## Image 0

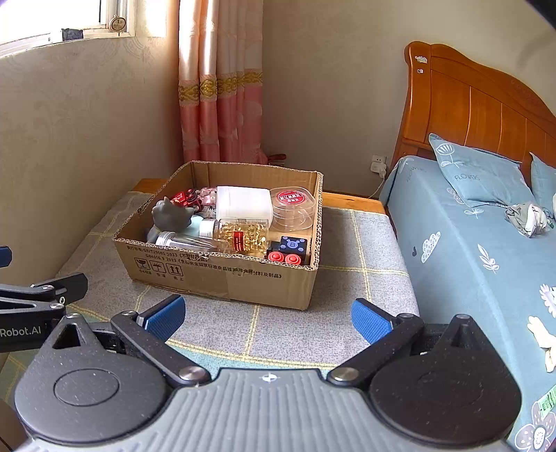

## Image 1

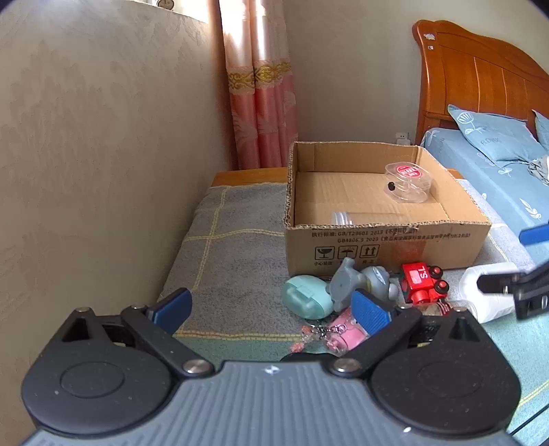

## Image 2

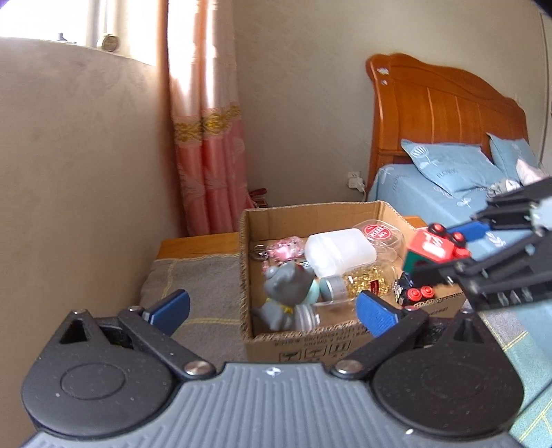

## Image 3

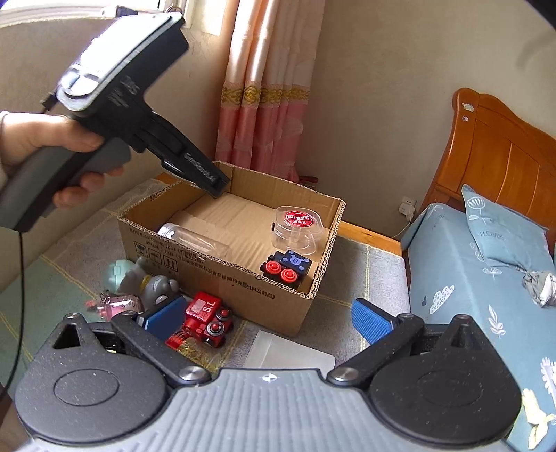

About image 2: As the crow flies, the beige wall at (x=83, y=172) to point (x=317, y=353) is 316 millimetres.
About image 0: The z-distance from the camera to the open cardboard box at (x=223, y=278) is 288 millimetres.
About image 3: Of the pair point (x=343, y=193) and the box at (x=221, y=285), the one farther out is point (x=343, y=193).
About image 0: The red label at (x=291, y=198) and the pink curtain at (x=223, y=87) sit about 500 millimetres from each other.
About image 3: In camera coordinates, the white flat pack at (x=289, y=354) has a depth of 225 millimetres.
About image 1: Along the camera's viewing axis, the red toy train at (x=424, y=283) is 233 millimetres out.
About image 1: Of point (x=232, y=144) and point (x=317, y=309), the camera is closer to point (x=317, y=309).
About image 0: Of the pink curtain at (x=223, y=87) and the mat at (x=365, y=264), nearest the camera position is the mat.
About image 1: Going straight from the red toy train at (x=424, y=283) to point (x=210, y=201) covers 351 millimetres.
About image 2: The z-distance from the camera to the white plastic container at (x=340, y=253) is 318 millimetres.
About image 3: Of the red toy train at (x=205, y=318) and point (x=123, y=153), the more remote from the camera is the red toy train at (x=205, y=318).
